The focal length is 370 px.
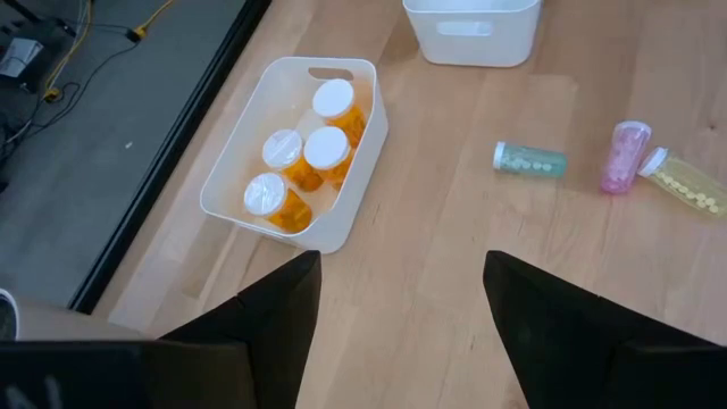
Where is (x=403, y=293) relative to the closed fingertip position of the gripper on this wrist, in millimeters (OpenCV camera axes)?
(26, 63, 245)

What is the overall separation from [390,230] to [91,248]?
1.95 meters

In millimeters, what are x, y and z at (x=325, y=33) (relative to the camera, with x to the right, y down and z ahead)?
(-61, -261, 545)

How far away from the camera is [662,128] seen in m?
0.34

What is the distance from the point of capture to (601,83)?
379mm

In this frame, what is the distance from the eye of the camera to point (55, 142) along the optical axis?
2236 millimetres

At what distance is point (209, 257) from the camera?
1.449 ft

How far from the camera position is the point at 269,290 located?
0.258 ft

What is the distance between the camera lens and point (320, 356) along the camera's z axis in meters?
0.35

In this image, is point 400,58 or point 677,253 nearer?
point 677,253

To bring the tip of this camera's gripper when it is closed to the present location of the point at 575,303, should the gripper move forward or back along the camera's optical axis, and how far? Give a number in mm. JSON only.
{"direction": "back", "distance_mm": 39}

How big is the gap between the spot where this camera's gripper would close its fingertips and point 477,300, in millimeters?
248

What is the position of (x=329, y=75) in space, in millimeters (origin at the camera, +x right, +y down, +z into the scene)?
(-42, -152, 419)

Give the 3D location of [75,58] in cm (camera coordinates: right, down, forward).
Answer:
(-208.4, -107.5, 260.4)

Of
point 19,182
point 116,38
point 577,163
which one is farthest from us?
point 116,38

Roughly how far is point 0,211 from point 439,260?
2798mm

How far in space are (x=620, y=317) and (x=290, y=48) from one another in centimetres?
57.9

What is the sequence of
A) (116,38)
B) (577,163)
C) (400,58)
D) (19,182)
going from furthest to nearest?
(116,38) → (19,182) → (400,58) → (577,163)

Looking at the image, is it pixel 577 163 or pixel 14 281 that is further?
pixel 14 281

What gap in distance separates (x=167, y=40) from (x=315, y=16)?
2.27 meters

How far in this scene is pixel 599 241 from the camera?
0.32 meters

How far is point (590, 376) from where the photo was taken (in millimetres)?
61

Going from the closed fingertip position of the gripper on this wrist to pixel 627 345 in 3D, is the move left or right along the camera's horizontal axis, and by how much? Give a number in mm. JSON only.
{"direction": "right", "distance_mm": 30}

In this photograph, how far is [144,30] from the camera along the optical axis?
2.47 m

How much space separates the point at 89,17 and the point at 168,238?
327.4cm

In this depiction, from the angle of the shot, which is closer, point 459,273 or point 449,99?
point 459,273

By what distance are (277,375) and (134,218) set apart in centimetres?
51.0
